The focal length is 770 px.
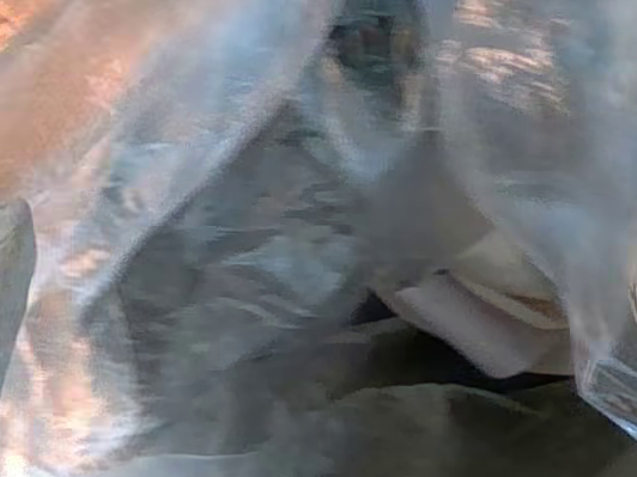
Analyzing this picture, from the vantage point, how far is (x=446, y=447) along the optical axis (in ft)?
0.88

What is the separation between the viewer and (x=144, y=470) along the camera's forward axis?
0.600 feet

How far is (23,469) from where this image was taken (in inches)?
6.79

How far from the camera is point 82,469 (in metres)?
0.18

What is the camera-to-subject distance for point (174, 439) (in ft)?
0.63

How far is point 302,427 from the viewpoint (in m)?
0.23
